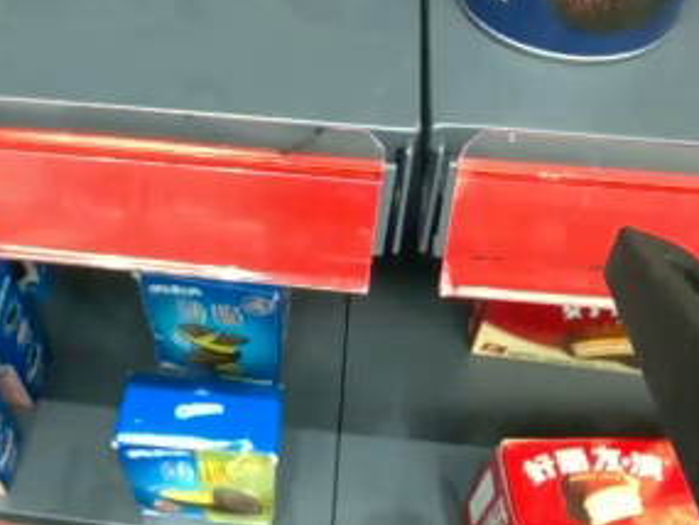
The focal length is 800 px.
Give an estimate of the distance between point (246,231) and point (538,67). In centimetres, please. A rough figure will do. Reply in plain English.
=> ~10 cm
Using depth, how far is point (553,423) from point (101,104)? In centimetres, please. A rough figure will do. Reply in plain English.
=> Best guess: 47 cm.
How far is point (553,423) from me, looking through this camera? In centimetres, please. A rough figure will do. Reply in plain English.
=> Close to 61 cm.
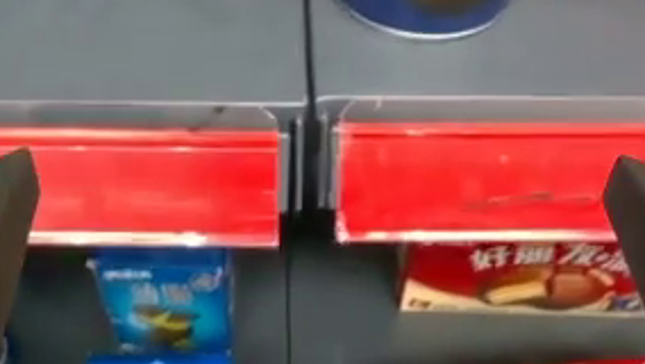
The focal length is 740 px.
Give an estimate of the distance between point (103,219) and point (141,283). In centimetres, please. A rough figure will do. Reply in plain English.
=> ~30 cm
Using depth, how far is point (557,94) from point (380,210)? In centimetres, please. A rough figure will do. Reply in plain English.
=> Best guess: 7 cm.
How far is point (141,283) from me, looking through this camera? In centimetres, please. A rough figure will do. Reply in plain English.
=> Close to 54 cm.
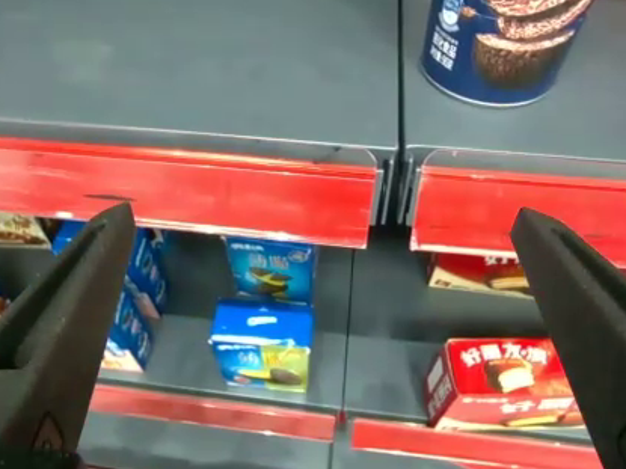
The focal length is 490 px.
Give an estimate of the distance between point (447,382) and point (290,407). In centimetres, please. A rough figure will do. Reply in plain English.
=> ~17 cm
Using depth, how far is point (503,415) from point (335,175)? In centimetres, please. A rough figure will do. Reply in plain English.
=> Best guess: 38 cm.
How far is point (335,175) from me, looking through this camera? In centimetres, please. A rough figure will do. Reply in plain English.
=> Close to 23 cm.
